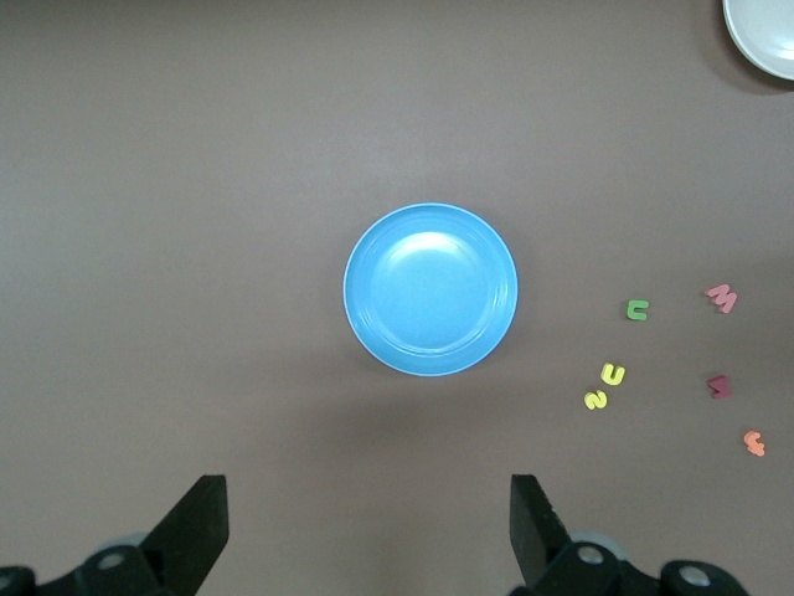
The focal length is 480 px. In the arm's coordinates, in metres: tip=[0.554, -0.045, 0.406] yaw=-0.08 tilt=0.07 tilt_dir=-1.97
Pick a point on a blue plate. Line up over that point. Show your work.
Blue plate: at (431, 282)
Going straight down, the gripper lands at: (399, 303)
Error right in the image ≈ 0.037 m
Error up in the image ≈ 0.024 m
Image right, in the arm's axes = (cos(yaw), sin(yaw)) = (cos(-0.08), sin(-0.08)) = (0.997, -0.080)
Image up, in the arm's axes = (-sin(yaw), cos(yaw)) = (0.080, 0.997)
Move = error right * image right + error up * image up = 0.037 * (0.997, -0.080) + 0.024 * (0.080, 0.997) = (0.039, 0.021) m
Target = tip + move = (0.554, -0.045) + (0.039, 0.021) = (0.593, -0.024) m
Distance to move = sqrt(0.039^2 + 0.021^2) = 0.044 m
Lined up before the move (within 0.02 m)? 0.044 >= 0.02, so no
